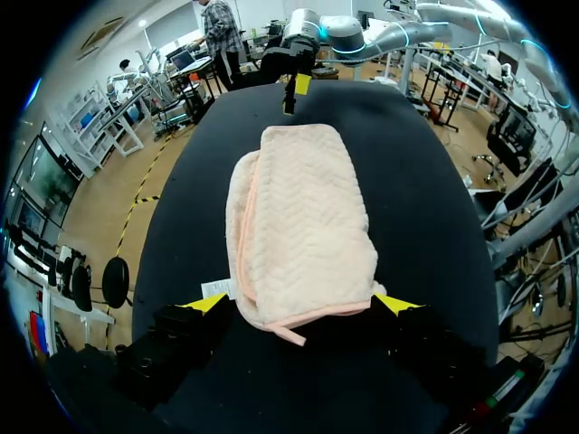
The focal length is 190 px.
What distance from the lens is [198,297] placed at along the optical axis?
0.784 feet

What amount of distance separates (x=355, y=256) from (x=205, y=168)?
0.338 metres

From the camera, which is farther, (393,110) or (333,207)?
(393,110)

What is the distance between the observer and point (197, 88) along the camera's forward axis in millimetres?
1652

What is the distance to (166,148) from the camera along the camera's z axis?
63.97 inches

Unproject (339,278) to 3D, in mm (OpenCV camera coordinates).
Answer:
(45, 58, 193)

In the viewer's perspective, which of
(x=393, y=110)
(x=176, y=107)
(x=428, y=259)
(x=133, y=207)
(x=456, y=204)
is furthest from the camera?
(x=176, y=107)

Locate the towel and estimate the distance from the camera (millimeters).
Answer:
[304,218], 254 millimeters

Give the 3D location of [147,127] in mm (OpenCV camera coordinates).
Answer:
(-2405, -1552, 2075)

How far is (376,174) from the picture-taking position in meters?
0.318

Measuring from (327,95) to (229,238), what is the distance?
493mm

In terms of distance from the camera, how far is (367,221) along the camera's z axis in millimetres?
239

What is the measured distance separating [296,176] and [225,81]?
5.267 ft

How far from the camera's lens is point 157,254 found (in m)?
0.276

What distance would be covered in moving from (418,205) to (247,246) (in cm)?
28.3

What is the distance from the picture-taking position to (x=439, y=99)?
1992 millimetres

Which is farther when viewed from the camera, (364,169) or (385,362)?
(364,169)

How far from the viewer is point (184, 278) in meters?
0.254
